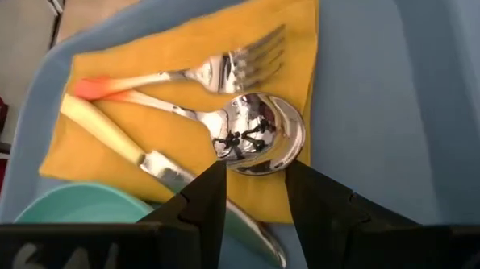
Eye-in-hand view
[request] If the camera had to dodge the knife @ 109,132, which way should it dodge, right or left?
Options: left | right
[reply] right
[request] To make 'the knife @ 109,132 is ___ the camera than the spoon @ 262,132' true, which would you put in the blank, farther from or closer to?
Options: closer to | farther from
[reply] farther from
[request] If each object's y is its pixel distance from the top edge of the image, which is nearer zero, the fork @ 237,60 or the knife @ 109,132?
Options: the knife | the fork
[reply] the fork
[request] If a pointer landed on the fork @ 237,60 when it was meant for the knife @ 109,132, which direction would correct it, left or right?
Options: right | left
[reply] left
